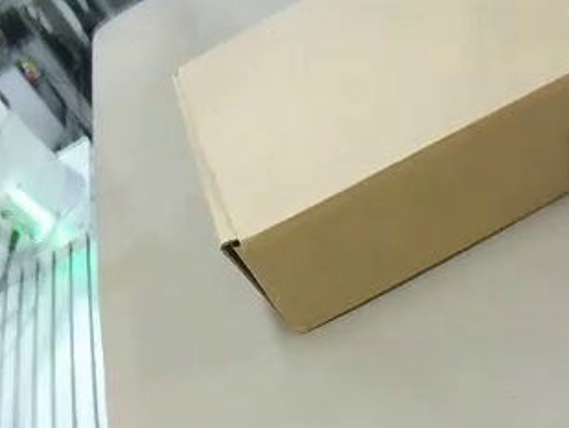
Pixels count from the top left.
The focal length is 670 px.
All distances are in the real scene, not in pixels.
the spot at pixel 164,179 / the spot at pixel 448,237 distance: 32 cm
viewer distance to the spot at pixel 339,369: 43 cm
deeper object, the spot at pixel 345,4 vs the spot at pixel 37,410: the spot at pixel 37,410
